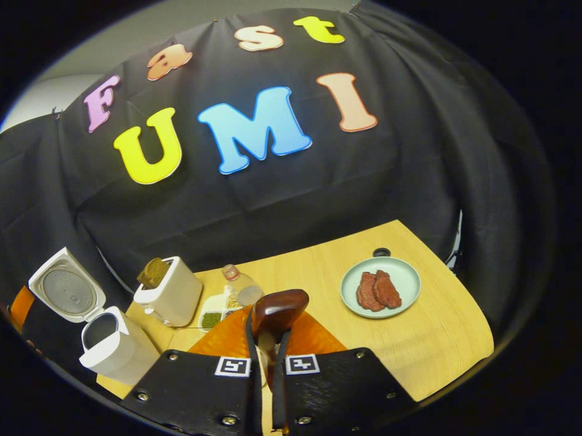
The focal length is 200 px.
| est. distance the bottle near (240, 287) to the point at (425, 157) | 911 millimeters. |
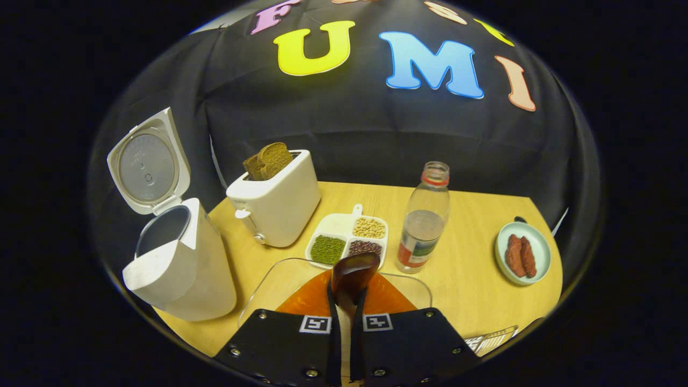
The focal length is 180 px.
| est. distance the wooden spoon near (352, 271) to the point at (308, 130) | 653 millimeters. |
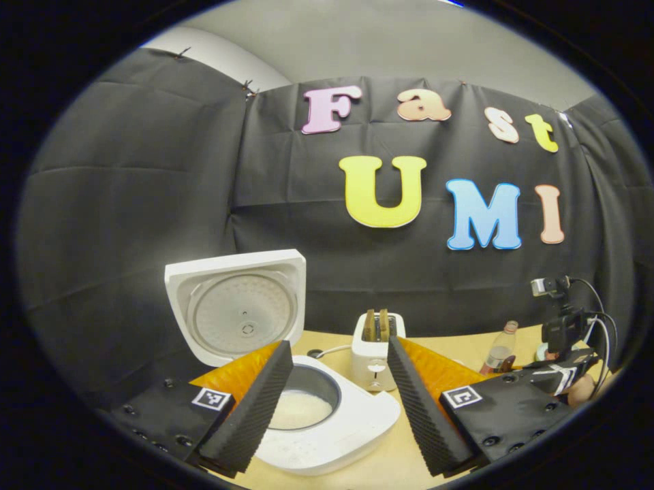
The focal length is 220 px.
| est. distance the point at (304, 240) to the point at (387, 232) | 356 millimeters. |
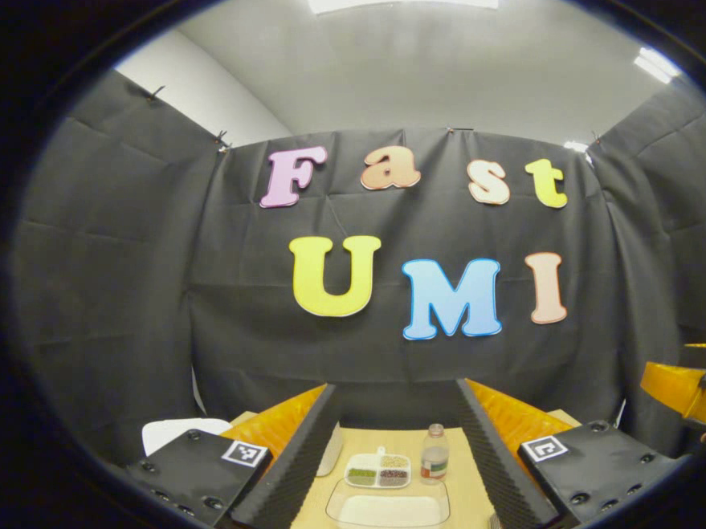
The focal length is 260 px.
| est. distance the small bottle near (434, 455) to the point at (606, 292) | 870 millimeters. |
